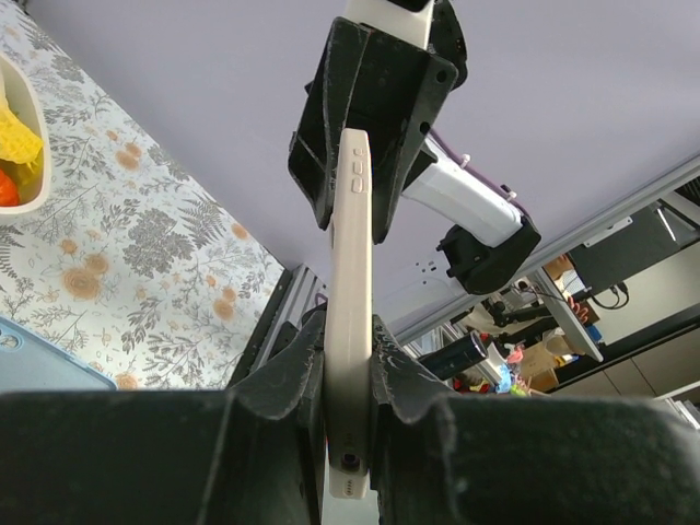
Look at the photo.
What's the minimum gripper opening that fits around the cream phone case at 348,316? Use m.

I'd put it at 0.011 meters.

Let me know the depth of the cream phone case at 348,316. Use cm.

The camera is 10.8 centimeters from the cream phone case at 348,316.

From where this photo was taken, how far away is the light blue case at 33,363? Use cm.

It's about 43.4 centimeters away.

